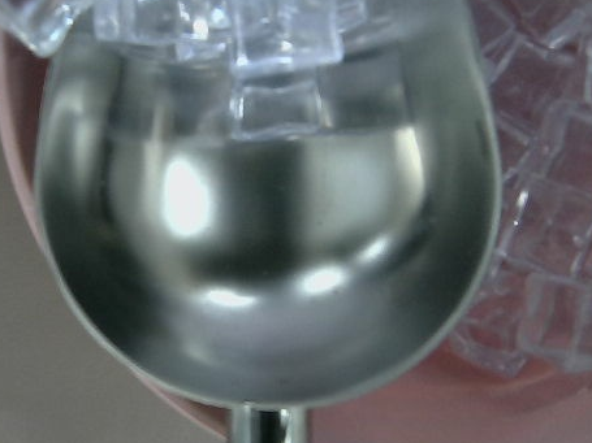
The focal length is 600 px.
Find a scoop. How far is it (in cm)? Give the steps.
Pixel: (269, 278)
Opposite edges: (76, 312), (491, 244)
Apparent size = √((491 - 76)² + (312 - 244)²) = 421 px
Actual size ≈ 8.9 cm
Depth = focal length × actual size / apparent size = 600 × 8.9 / 421 = 12.7 cm
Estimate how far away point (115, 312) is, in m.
0.13
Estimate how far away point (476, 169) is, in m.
0.13
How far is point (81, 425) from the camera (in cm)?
23.5
